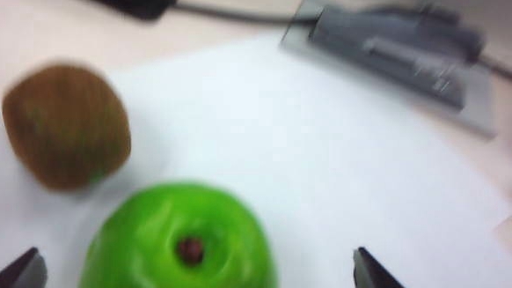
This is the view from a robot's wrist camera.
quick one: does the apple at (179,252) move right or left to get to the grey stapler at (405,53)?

right

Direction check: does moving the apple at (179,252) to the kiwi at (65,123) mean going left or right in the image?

left

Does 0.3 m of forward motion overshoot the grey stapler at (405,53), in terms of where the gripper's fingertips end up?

Yes.

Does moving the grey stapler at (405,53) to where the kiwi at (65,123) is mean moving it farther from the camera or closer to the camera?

closer

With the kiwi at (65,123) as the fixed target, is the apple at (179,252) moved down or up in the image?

up

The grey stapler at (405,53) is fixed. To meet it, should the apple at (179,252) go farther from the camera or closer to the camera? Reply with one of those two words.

farther

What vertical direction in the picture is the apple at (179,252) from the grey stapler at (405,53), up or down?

down

